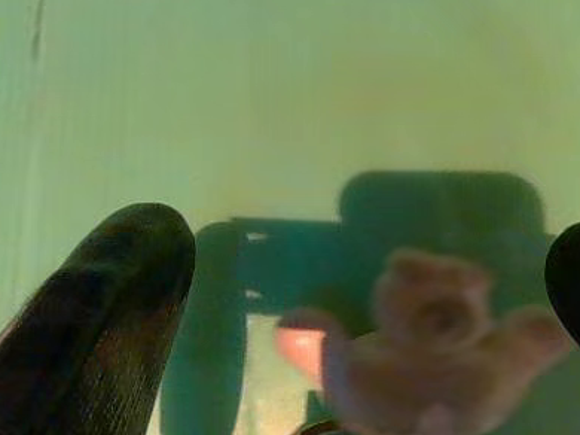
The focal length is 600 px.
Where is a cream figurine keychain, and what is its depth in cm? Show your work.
Location: (442, 373)
Opposite edges: (336, 417), (490, 287)
Size in the image = √((490 − 336)² + (417 − 287)²) = 202 px
Real size ≈ 4.0 cm
Depth = focal length × real size / size in the image = 600 × 4.0 / 202 = 11.9 cm
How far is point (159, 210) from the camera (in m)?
0.095
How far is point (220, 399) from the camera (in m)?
0.117
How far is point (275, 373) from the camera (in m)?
0.118
